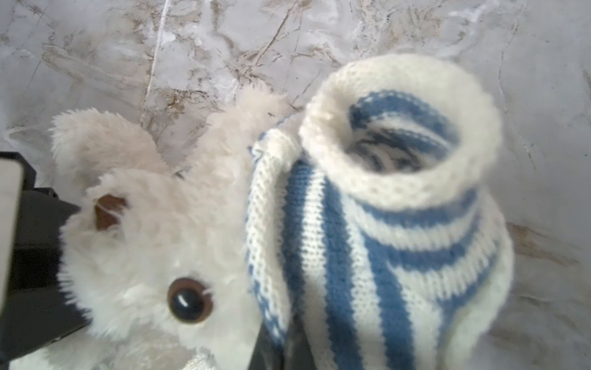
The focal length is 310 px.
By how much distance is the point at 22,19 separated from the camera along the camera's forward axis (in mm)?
359

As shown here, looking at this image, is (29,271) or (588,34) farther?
(588,34)

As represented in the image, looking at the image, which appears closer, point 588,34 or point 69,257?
point 69,257

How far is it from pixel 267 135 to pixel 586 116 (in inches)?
11.22

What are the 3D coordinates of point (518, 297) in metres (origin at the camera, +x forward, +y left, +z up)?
(0.224, -0.150, -0.070)

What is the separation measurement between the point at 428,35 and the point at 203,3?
23.9cm

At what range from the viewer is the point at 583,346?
214mm

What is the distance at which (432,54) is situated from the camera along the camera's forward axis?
0.907ft

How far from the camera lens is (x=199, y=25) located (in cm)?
31.9

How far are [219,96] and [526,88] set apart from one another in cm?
26.9

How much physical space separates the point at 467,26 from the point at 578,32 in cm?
8.6

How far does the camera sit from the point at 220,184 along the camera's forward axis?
109 millimetres

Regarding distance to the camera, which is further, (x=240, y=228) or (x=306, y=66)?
(x=306, y=66)

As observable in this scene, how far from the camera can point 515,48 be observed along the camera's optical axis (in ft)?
0.879

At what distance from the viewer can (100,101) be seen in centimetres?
31.0

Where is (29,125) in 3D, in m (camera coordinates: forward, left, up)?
(0.314, 0.287, 0.061)

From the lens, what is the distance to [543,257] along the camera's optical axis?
228mm

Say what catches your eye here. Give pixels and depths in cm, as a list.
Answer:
- blue-and-white striped knitted shirt (371,239): 8.6 cm
